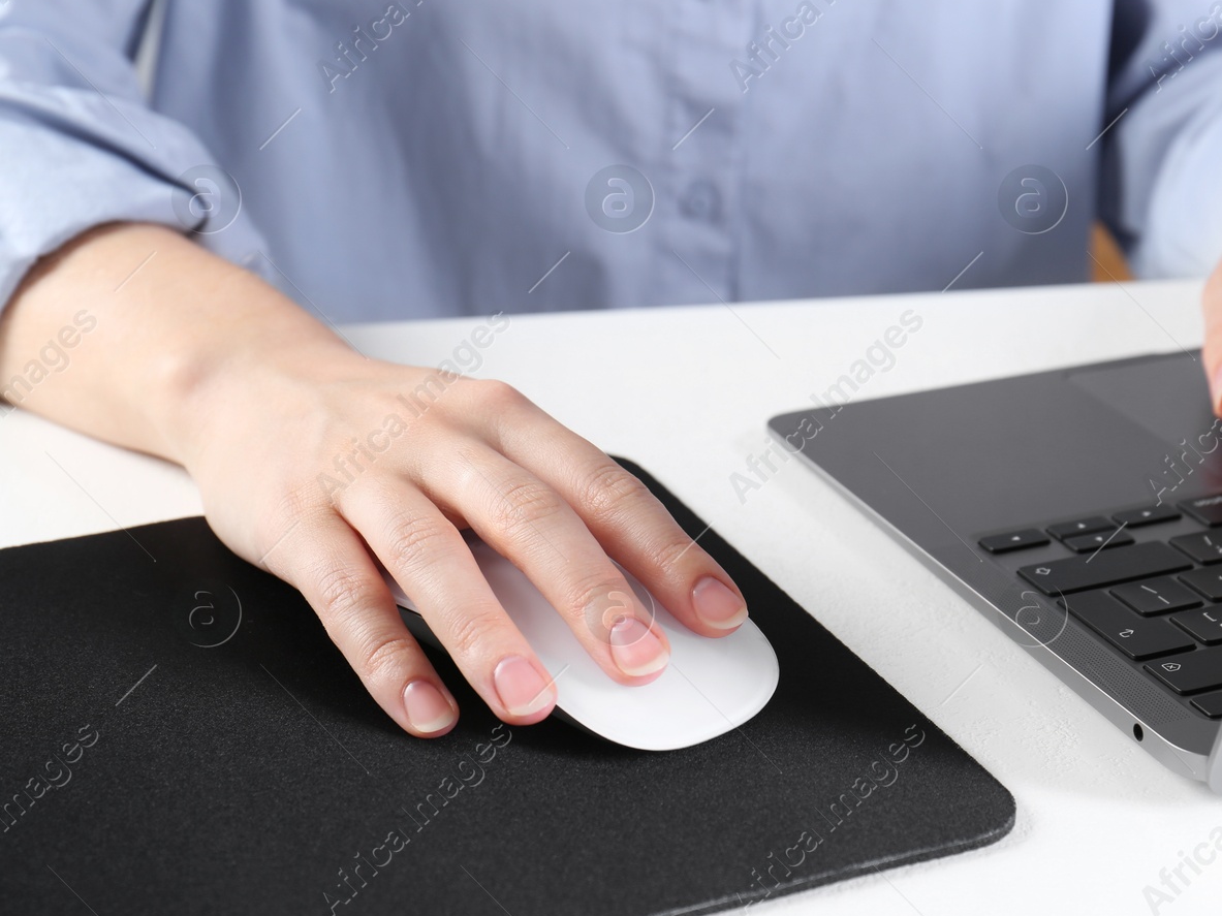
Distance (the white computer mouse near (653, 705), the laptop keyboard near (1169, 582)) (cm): 15.6
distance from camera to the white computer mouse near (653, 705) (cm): 53.1
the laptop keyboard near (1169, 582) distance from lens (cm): 59.3
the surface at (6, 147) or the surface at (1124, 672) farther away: surface at (6, 147)
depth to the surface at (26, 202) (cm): 71.9
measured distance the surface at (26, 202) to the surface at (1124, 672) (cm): 41.2
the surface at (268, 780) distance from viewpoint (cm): 50.7
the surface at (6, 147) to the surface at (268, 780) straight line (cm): 33.2
